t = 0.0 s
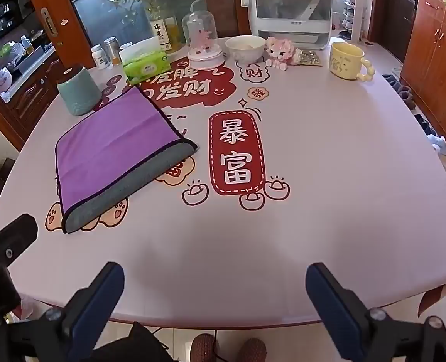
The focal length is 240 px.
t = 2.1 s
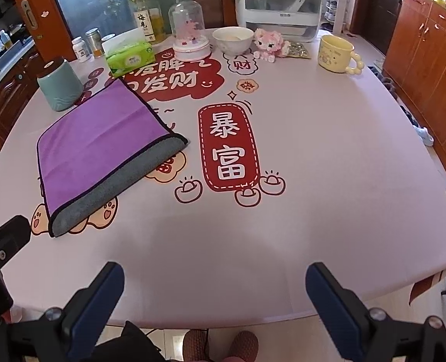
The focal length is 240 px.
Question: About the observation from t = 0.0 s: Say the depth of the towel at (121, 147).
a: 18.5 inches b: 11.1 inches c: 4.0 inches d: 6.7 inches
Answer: a

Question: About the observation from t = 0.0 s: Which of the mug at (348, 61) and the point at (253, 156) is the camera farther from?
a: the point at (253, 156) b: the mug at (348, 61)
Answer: b

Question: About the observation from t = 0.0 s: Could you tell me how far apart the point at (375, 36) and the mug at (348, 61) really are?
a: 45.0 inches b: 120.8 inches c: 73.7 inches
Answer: b

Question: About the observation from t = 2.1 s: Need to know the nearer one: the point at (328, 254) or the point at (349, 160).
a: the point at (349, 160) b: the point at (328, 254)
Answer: b

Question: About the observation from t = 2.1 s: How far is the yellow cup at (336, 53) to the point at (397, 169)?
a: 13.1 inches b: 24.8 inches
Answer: a

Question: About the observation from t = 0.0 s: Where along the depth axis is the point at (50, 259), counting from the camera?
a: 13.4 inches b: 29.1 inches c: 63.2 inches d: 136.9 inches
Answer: a

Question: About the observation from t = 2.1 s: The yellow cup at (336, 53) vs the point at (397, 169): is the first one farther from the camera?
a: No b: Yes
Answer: b

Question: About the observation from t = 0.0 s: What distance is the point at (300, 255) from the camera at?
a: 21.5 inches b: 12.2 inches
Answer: b

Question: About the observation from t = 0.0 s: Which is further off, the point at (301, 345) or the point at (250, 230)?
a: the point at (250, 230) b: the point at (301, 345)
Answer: b

